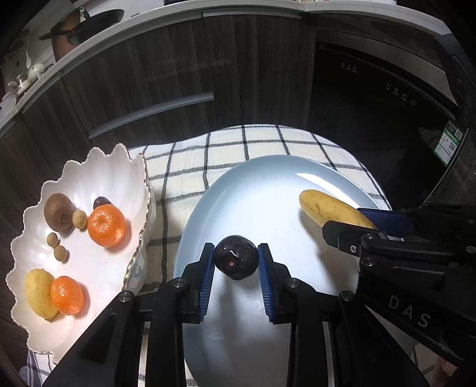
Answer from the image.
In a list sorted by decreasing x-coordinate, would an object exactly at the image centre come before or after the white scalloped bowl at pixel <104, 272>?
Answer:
before
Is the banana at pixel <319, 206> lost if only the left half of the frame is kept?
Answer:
yes
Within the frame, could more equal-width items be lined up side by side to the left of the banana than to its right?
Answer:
yes
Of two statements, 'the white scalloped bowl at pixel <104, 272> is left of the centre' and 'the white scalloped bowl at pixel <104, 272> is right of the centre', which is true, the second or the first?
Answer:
the first
